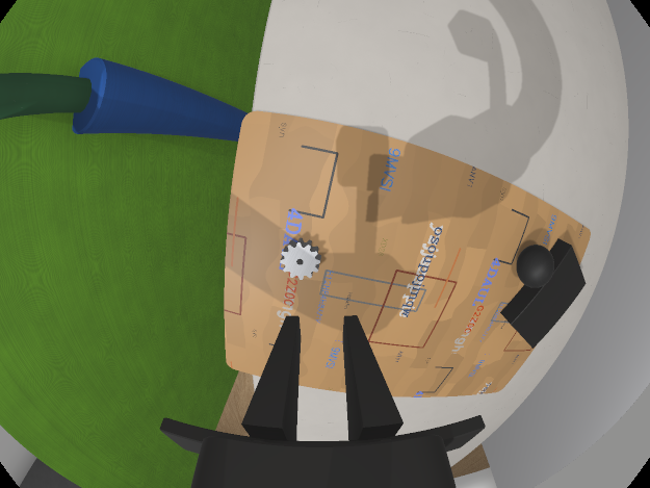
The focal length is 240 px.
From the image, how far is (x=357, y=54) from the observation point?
147mm

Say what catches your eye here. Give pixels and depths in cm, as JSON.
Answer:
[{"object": "gear", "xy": [304, 254], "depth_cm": 19.1}, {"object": "box", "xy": [547, 300], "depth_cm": 18.6}, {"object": "ball", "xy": [535, 265], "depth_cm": 16.2}]

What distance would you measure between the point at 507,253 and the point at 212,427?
3.044ft

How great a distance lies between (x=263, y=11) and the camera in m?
0.54

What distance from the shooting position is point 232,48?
457mm

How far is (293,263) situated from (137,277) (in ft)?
1.03

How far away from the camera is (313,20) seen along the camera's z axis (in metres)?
0.14

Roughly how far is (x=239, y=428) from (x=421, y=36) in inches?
101.94

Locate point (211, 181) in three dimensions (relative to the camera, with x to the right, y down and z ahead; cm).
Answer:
(-28.4, -15.6, 55.1)

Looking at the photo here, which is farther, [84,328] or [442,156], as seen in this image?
[84,328]

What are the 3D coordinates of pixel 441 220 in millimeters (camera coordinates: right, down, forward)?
(98, -20, 188)

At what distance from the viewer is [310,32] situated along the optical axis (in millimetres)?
141

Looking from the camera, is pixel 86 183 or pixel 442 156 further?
pixel 86 183

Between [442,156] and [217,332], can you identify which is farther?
[217,332]

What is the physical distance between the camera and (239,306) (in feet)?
0.74

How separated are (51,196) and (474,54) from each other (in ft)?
1.45

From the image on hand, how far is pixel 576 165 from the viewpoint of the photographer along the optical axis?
0.516 feet

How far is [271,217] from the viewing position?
0.638 feet
